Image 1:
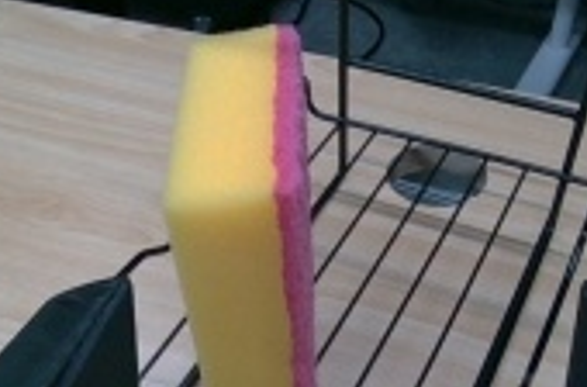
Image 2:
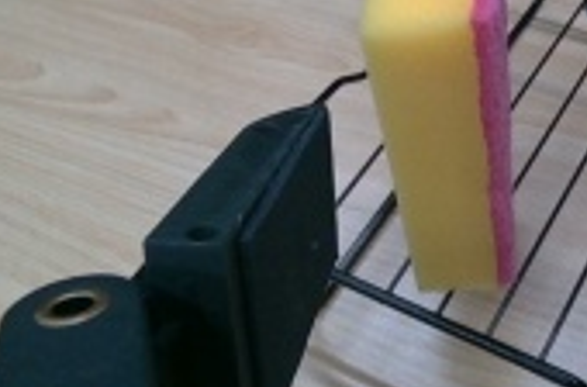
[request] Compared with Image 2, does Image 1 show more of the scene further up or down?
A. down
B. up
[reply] B
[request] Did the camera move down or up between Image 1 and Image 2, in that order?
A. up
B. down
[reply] B
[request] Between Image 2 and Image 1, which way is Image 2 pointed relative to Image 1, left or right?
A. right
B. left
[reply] B
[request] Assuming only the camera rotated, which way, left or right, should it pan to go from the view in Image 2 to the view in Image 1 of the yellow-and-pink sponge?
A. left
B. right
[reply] B
